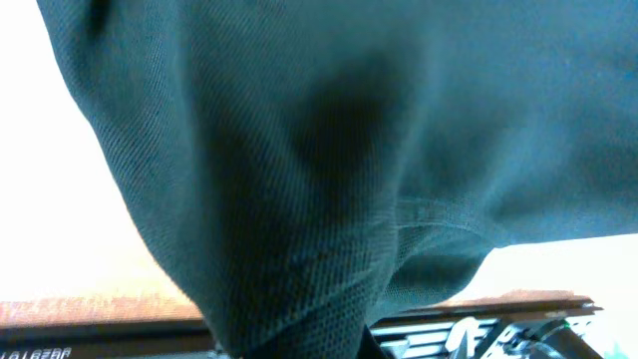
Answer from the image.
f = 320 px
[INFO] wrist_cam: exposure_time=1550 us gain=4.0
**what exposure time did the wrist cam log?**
The wrist cam logged an exposure time of 1550 us.

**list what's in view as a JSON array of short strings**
["dark blue-green fabric", "pale surface", "dark strip along the bottom", "cluttered items at bottom right"]

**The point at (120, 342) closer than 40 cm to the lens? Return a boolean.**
true

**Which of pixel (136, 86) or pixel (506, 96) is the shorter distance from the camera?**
pixel (136, 86)

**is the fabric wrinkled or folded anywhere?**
Yes, the fabric has visible folds.

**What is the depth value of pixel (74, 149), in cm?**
14.1

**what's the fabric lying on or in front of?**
The fabric is over a pale, whitish surface.

